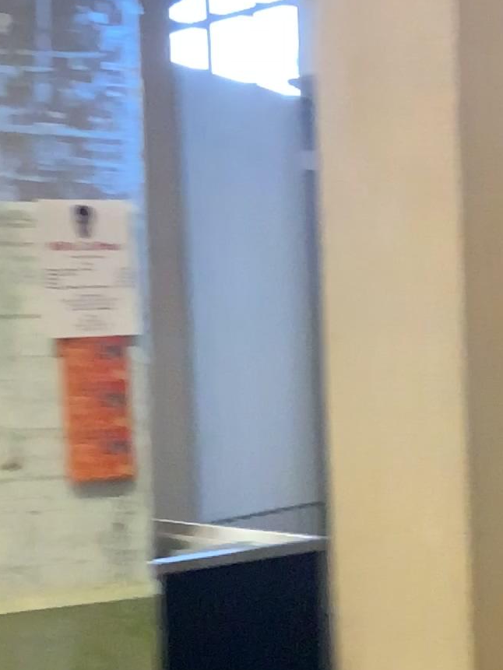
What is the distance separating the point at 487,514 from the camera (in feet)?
7.02

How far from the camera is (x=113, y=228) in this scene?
1.95 m

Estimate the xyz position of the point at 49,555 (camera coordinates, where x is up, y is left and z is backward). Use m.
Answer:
(-0.35, 0.32, -1.94)

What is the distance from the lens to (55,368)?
76.8 inches

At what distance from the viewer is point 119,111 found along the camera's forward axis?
1.98 m

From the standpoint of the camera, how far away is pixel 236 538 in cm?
330

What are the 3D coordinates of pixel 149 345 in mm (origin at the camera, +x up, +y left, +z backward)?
(-37, 341, -4160)

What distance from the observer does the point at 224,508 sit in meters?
4.00

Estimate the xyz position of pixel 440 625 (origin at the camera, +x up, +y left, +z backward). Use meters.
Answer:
(-0.54, -0.35, -2.26)

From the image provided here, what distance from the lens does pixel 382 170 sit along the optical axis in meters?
2.38

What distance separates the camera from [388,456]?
7.89ft

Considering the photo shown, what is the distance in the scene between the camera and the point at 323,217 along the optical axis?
7.99 ft
